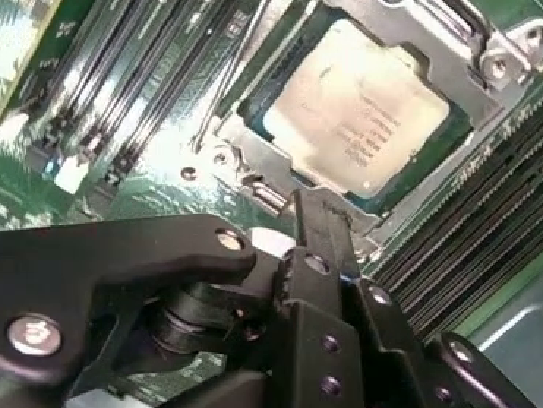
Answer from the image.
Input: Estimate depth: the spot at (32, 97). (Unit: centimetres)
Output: Approximately 16.4 centimetres.
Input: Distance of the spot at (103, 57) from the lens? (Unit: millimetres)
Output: The spot at (103, 57) sits about 172 millimetres away.
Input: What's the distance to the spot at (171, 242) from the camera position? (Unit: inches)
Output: Roughly 4.2 inches from the viewpoint.
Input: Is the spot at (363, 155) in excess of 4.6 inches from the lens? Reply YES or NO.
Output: YES.
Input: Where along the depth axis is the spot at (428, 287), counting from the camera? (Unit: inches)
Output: Around 8.0 inches.
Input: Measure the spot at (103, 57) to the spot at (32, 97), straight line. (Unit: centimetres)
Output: That's roughly 2.3 centimetres.
